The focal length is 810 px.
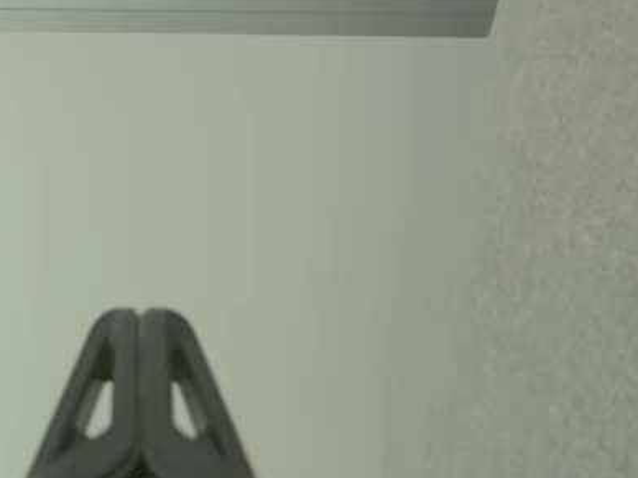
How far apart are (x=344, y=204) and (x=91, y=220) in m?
0.241

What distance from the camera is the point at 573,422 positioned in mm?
280

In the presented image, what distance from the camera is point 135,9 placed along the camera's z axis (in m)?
0.659

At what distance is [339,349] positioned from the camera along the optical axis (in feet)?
2.886

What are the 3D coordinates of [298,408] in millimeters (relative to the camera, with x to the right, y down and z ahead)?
(-27, 192, 921)

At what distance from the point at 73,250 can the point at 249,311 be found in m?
0.194

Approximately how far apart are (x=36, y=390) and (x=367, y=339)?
36.7 cm

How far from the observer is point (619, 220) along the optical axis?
26.2cm

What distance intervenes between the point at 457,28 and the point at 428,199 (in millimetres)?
155

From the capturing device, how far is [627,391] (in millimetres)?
252

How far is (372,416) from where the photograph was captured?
3.074ft

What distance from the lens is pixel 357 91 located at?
72.5cm

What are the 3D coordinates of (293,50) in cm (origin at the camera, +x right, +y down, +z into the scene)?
(-2.6, -15.9, 69.8)

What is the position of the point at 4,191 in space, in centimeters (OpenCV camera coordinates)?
(-29.7, -4.7, 72.3)

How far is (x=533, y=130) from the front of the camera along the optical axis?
0.331 meters

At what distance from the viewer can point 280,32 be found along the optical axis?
27.12 inches
